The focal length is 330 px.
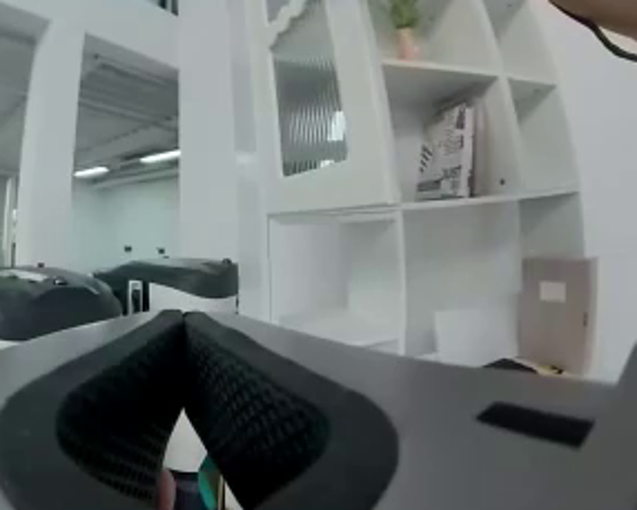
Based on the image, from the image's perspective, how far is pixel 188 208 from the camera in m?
2.014

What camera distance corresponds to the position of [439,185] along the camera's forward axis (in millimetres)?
957

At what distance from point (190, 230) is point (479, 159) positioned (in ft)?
5.414

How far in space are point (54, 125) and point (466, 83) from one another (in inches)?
68.18

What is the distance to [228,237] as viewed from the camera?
1.887 metres

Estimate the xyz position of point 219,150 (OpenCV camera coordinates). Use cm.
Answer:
(-55.4, -59.8, 185.4)

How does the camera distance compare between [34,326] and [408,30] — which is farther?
[408,30]

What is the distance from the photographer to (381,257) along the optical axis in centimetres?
79.1

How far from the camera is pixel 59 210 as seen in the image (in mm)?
1290

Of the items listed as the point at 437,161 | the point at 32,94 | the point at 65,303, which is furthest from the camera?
the point at 32,94

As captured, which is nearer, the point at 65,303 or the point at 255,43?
the point at 255,43

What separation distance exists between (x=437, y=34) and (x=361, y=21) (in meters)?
0.853

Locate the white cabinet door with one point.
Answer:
(308, 110)

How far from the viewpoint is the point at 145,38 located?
1.651 metres

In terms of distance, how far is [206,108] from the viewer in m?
1.878

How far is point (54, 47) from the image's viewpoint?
1.120 meters

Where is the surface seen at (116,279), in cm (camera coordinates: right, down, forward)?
(-85.6, 15.5, 134.2)

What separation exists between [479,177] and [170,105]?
3155 mm
